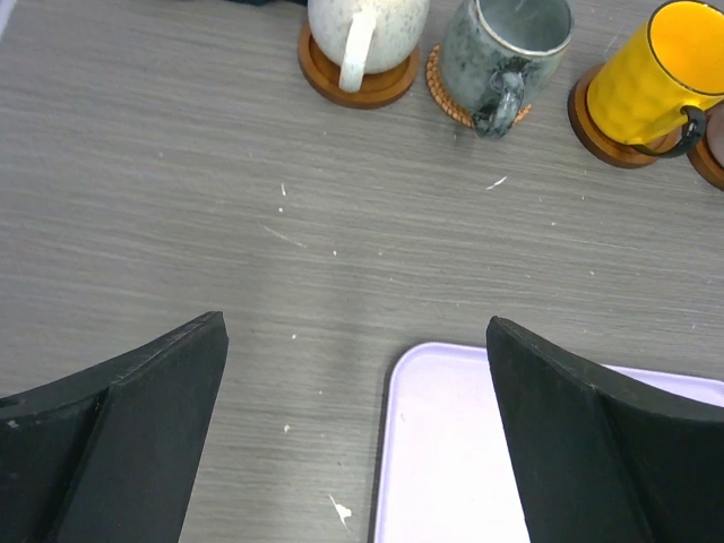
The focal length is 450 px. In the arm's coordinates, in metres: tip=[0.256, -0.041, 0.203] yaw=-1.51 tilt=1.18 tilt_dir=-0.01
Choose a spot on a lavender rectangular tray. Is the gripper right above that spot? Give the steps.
Lavender rectangular tray: pixel (453, 454)
Spot straight below the gripper: (315, 369)
Offset right in the image ≈ 0.104 m
Offset up in the image ≈ -0.059 m
Image right, in the arm's axes = (cos(yaw), sin(yaw)) = (cos(-1.51), sin(-1.51)) = (0.061, -0.998)
Image up, in the arm's axes = (-sin(yaw), cos(yaw)) = (0.998, 0.061)
Move = offset right × image right + offset up × image up = 0.104 × (0.061, -0.998) + (-0.059) × (0.998, 0.061) = (-0.053, -0.107) m
Goal = tip + move = (0.256, -0.041) + (-0.053, -0.107) = (0.203, -0.148) m
Length of the move = √((-0.053)² + (-0.107)²) = 0.119 m
Lined up (within 0.02 m)? 0.119 ≥ 0.02, so no
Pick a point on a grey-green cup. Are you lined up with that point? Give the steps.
Grey-green cup: pixel (503, 46)
Spot straight below the gripper: (315, 369)
Offset right in the image ≈ 0.119 m
Offset up in the image ≈ 0.219 m
Image right, in the arm's axes = (cos(yaw), sin(yaw)) = (cos(-1.51), sin(-1.51)) = (0.061, -0.998)
Image up, in the arm's axes = (-sin(yaw), cos(yaw)) = (0.998, 0.061)
Move = offset right × image right + offset up × image up = 0.119 × (0.061, -0.998) + 0.219 × (0.998, 0.061) = (0.226, -0.105) m
Goal = tip + move = (0.256, -0.041) + (0.226, -0.105) = (0.482, -0.146) m
Length of the move = √(0.226² + (-0.105)²) = 0.249 m
Lined up (within 0.02 m)? 0.249 ≥ 0.02, so no
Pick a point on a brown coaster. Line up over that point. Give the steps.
Brown coaster: pixel (385, 92)
Spot straight below the gripper: (315, 369)
Offset right in the image ≈ 0.050 m
Offset up in the image ≈ 0.235 m
Image right, in the arm's axes = (cos(yaw), sin(yaw)) = (cos(-1.51), sin(-1.51)) = (0.061, -0.998)
Image up, in the arm's axes = (-sin(yaw), cos(yaw)) = (0.998, 0.061)
Move = offset right × image right + offset up × image up = 0.050 × (0.061, -0.998) + 0.235 × (0.998, 0.061) = (0.238, -0.036) m
Goal = tip + move = (0.256, -0.041) + (0.238, -0.036) = (0.494, -0.077) m
Length of the move = √(0.238² + (-0.036)²) = 0.241 m
Lined up already (within 0.02 m)? 0.241 ≥ 0.02, so no
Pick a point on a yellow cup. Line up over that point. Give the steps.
Yellow cup: pixel (656, 74)
Spot straight below the gripper: (315, 369)
Offset right in the image ≈ 0.245 m
Offset up in the image ≈ 0.219 m
Image right, in the arm's axes = (cos(yaw), sin(yaw)) = (cos(-1.51), sin(-1.51)) = (0.061, -0.998)
Image up, in the arm's axes = (-sin(yaw), cos(yaw)) = (0.998, 0.061)
Move = offset right × image right + offset up × image up = 0.245 × (0.061, -0.998) + 0.219 × (0.998, 0.061) = (0.234, -0.231) m
Goal = tip + move = (0.256, -0.041) + (0.234, -0.231) = (0.490, -0.272) m
Length of the move = √(0.234² + (-0.231)²) = 0.329 m
Lined up already (within 0.02 m)? 0.329 ≥ 0.02, so no
